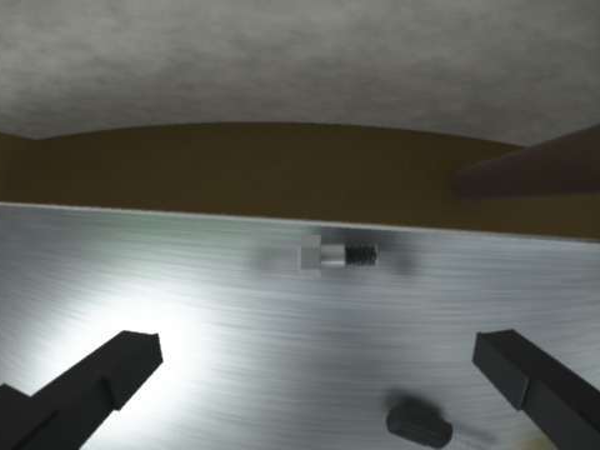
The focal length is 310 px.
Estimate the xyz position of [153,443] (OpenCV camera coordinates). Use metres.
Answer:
(-0.123, 0.176, 0.194)

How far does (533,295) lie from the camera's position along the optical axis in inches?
6.10

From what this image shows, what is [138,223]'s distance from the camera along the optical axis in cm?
18.3

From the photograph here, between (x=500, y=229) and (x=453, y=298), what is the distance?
751mm

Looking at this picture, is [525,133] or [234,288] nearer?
[234,288]

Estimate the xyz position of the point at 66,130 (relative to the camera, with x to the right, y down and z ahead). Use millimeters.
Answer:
(-812, -322, 848)

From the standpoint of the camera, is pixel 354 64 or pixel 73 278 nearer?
pixel 73 278

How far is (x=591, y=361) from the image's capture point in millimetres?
149

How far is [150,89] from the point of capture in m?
0.558

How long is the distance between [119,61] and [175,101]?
23.1 cm

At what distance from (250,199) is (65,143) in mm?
775

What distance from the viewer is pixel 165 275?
0.182 m

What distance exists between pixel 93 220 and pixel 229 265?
109 mm

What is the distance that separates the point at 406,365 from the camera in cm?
16.7

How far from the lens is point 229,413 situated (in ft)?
0.599

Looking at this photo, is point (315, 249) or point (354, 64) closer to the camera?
point (315, 249)

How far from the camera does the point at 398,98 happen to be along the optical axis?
21.90 inches
